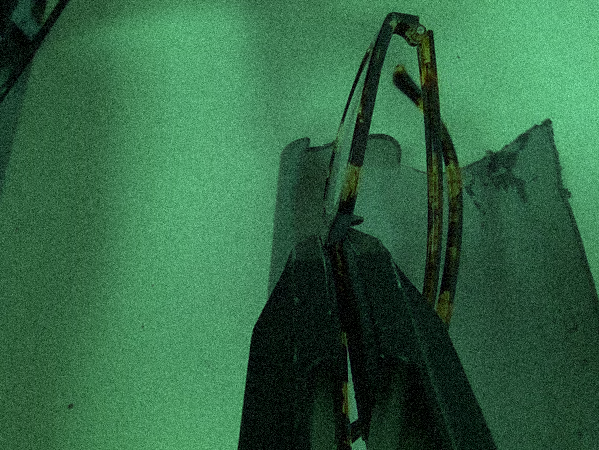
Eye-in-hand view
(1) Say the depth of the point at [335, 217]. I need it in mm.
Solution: About 87 mm.
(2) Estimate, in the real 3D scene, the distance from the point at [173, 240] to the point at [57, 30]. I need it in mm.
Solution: About 222 mm.
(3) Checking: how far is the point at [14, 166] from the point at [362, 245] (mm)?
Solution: About 253 mm.
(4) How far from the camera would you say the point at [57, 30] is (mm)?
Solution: About 286 mm.
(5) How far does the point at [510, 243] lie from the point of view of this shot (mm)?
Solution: About 173 mm.
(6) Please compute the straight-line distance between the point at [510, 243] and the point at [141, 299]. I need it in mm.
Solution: About 183 mm.
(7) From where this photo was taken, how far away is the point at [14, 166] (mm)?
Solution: About 234 mm.
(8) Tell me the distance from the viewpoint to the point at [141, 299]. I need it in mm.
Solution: About 185 mm.
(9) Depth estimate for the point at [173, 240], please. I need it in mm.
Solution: About 196 mm.
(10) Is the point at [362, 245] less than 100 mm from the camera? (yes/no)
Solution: Yes.
